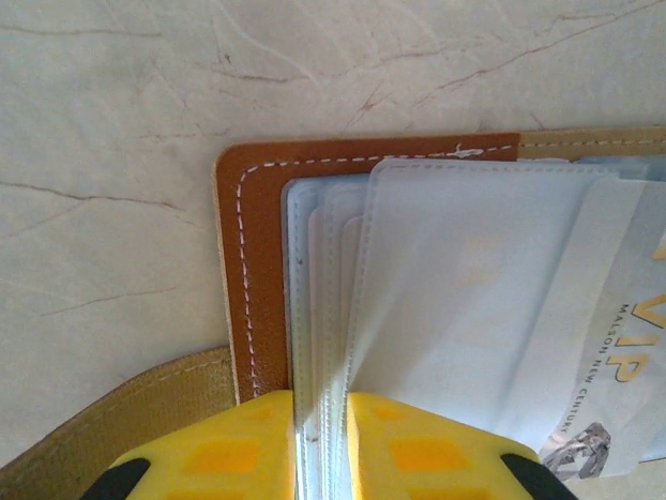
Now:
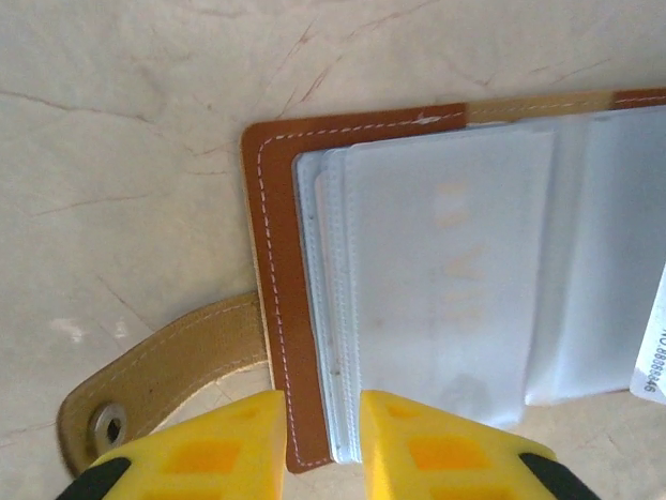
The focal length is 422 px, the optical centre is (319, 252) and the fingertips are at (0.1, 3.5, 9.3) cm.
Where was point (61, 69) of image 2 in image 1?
[73, 153]
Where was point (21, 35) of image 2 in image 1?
[25, 118]
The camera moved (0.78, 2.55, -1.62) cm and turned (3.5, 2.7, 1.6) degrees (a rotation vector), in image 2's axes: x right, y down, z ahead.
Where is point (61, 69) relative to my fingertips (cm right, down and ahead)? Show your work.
In image 1: (73, 153)
Lens distortion: small
With the camera's turn undone = (73, 153) rotated by (-3.5, -2.7, -1.6) degrees = (46, 185)
Disparity in y = 185 − 69 = 116 px
Pixels from centre = 185 − 252 = -67 px
Depth = (focal length × move down − pixels from centre × move ahead) ÷ disparity = (422 × 2.55 − (-67) × (-1.62)) ÷ 116 = (1076.1 − 108.54) ÷ 116 = 967.56 ÷ 116 = 8.3 cm
Right of the camera = (x − centre x) × depth ÷ focal length = (61 − 319) × 8.3 ÷ 422 = -5.1 cm
Down from the camera = (y − centre y) × depth ÷ focal length = (69 − 252) × 8.3 ÷ 422 = -3.6 cm
From the fingertips = (right, down, depth) − fingertips = (-5.1, -3.6, 8.3) − (0.1, 3.5, 9.3) = (-5.2, -7.1, -1.0) cm
Would the fingertips close on that exact spot? no
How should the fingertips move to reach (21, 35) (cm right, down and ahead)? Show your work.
In image 1: (25, 118)
Lens distortion: small
With the camera's turn undone = (25, 118) rotated by (-3.5, -2.7, -1.6) degrees = (-4, 150)
Disparity in y = 150 − 35 = 115 px
Pixels from centre = 150 − 252 = -102 px
Depth = (focal length × move down − pixels from centre × move ahead) ÷ disparity = (422 × 2.55 − (-102) × (-1.62)) ÷ 115 = (1076.1 − 165.24) ÷ 115 = 910.86 ÷ 115 = 7.9 cm
Right of the camera = (x − centre x) × depth ÷ focal length = (21 − 319) × 7.9 ÷ 422 = -5.6 cm
Down from the camera = (y − centre y) × depth ÷ focal length = (35 − 252) × 7.9 ÷ 422 = -4.1 cm
From the fingertips = (right, down, depth) − fingertips = (-5.6, -4.1, 7.9) − (0.1, 3.5, 9.3) = (-5.7, -7.6, -1.4) cm
Would the fingertips close on that exact spot? no
